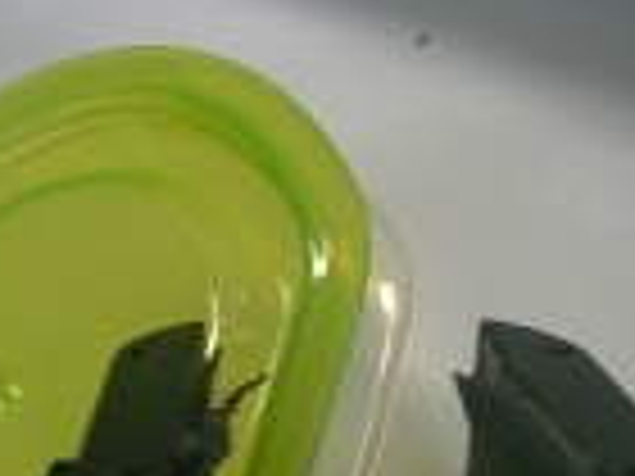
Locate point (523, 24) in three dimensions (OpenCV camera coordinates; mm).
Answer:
(38, -40, 194)

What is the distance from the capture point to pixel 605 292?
0.160 metres

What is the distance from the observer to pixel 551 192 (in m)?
0.174

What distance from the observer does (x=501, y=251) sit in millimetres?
173

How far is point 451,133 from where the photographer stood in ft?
0.625

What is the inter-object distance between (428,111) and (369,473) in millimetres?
72

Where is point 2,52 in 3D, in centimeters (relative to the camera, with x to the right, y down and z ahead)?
(-8.9, -5.2, 28.1)

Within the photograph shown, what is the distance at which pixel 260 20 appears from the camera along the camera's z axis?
233 millimetres

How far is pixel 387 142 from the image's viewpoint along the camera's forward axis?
7.76 inches

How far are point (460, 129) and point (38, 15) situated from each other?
145 mm

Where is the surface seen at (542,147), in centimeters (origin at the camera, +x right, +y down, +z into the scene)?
(3.9, -1.5, 17.9)

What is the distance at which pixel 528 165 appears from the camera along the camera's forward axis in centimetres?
17.9

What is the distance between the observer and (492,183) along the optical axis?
180 millimetres

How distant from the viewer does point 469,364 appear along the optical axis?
16.5cm
